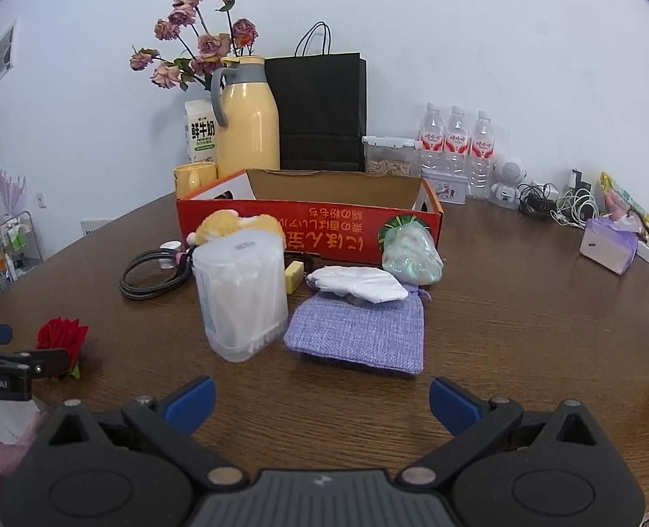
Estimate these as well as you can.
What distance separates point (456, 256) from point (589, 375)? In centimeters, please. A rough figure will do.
24 cm
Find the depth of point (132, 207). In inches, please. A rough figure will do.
43 in
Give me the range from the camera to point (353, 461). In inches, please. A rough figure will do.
6 in
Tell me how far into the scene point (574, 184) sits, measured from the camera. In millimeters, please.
653 mm
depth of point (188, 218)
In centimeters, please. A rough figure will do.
40 cm
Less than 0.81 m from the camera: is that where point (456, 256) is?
yes
